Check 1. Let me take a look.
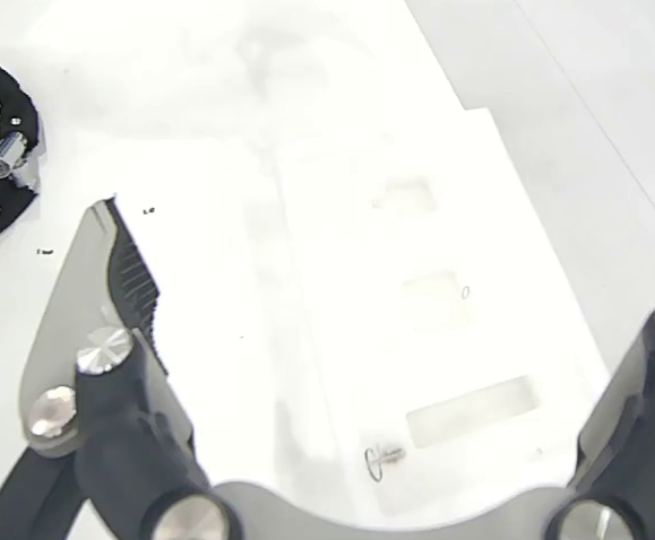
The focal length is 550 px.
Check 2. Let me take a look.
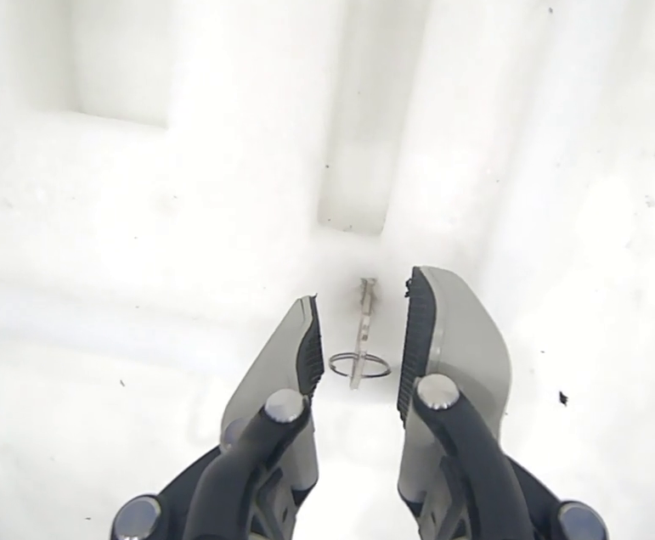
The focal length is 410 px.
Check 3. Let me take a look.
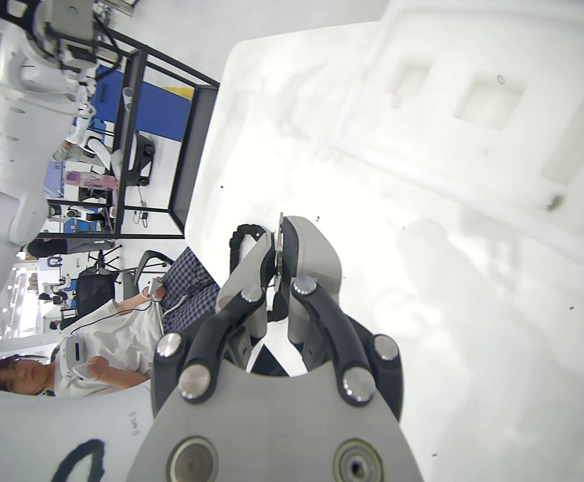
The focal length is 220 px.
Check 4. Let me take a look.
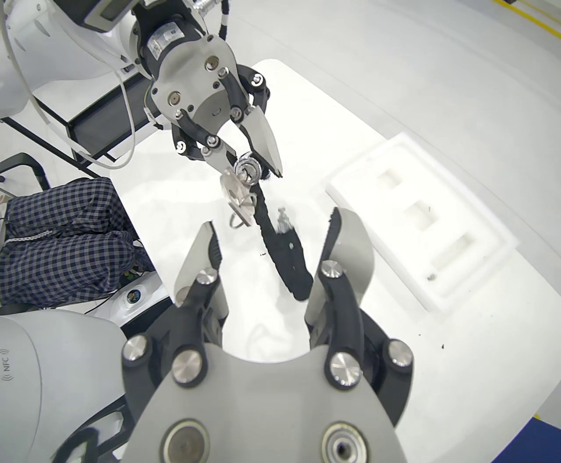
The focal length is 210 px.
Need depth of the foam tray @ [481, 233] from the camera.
approximately 34.9cm
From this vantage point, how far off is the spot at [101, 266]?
approximately 59.3cm
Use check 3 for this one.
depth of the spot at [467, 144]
approximately 20.6cm
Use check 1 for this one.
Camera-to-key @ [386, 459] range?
approximately 37.9cm
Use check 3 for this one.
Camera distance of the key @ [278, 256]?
approximately 11.7cm
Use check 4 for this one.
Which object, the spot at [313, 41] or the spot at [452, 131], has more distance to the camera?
the spot at [313, 41]
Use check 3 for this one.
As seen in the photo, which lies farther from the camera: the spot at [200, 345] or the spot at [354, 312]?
the spot at [354, 312]
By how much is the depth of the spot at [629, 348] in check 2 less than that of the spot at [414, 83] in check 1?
36.4cm
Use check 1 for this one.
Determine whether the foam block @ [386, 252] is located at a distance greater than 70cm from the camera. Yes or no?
no
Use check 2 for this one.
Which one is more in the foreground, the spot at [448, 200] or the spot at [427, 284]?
the spot at [427, 284]
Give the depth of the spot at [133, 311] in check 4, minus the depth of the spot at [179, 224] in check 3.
-56.4cm
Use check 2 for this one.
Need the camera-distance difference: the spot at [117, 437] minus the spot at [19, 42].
approximately 8.4cm
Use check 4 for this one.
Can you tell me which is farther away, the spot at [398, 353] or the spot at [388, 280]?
the spot at [388, 280]
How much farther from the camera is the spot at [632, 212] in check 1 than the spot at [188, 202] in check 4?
65.3cm
